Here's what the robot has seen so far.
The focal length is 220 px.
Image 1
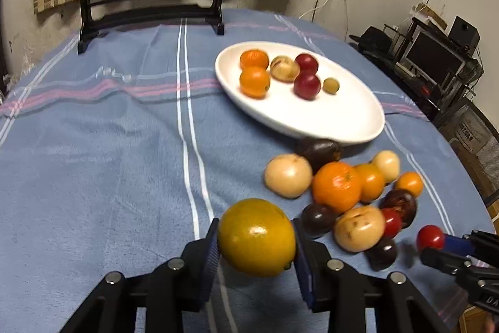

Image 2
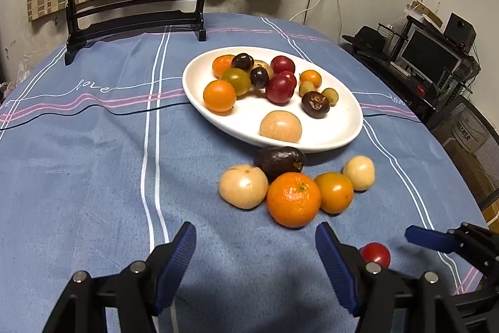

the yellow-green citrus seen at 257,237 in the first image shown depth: 0.09 meters.
